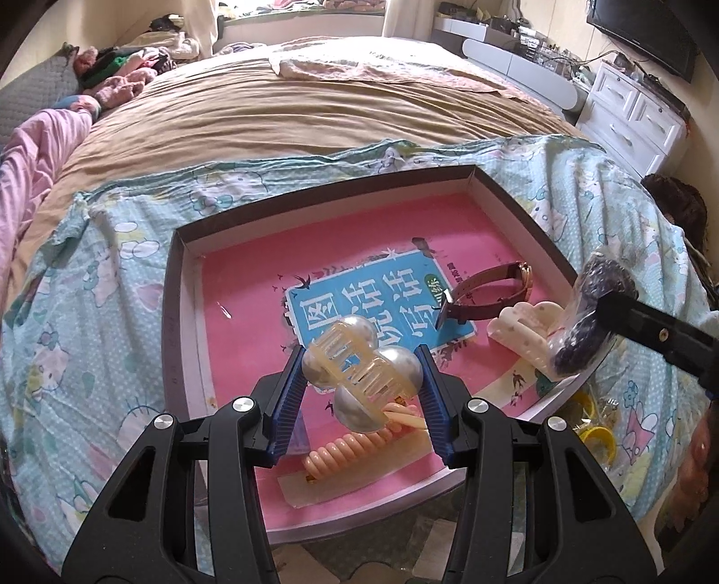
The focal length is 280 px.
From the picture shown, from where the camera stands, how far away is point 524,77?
110.8 cm

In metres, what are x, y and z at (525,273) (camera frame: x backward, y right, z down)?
(-0.188, 0.131, -0.010)

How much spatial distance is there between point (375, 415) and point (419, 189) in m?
0.226

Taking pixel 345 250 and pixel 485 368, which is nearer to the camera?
pixel 485 368

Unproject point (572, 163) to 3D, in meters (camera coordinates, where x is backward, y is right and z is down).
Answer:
(-0.355, 0.391, -0.225)

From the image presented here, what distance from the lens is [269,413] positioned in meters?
0.075

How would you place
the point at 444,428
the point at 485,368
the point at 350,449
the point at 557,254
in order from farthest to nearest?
the point at 557,254 > the point at 485,368 > the point at 350,449 > the point at 444,428

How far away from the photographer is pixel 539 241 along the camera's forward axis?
21.3 centimetres

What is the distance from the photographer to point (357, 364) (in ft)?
0.324

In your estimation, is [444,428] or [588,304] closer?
[444,428]

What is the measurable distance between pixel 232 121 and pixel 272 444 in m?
0.502

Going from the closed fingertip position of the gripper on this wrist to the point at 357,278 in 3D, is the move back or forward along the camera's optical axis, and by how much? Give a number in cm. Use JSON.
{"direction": "forward", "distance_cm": 7.8}

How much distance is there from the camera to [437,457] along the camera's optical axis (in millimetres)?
139

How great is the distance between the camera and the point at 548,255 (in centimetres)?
20.6

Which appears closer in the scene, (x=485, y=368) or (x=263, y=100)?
(x=485, y=368)

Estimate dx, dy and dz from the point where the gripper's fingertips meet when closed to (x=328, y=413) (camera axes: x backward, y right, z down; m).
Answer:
(-0.024, -0.018, 0.042)

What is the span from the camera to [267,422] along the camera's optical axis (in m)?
0.073

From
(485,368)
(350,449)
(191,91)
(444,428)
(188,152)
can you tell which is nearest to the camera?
(444,428)

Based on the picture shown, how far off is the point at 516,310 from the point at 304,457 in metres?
0.168

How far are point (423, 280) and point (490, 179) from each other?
142mm

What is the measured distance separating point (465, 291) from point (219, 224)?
20.2 cm

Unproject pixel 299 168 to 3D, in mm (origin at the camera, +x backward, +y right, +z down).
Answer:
(-290, -68, -135)

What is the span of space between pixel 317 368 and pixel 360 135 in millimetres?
354

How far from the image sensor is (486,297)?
0.202 meters

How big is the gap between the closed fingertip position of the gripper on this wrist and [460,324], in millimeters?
91

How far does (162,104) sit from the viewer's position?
517 millimetres

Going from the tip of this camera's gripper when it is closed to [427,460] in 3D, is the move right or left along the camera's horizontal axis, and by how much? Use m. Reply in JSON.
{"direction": "right", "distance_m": 0.041}
